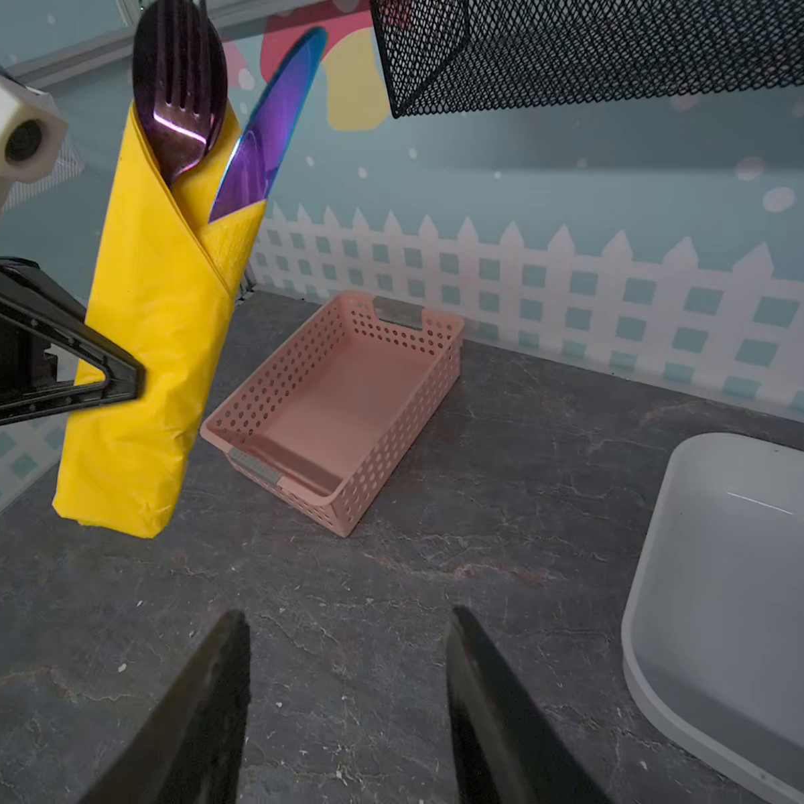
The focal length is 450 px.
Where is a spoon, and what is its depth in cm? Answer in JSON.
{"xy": [147, 52], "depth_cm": 17.4}
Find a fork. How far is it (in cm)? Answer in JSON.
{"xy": [179, 104], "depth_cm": 17.8}
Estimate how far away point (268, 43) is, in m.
0.609
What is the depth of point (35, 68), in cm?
60.2
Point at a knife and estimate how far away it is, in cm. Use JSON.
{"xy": [264, 132], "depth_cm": 17.7}
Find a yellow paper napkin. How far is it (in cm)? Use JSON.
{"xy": [161, 349], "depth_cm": 20.0}
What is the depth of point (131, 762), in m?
0.059
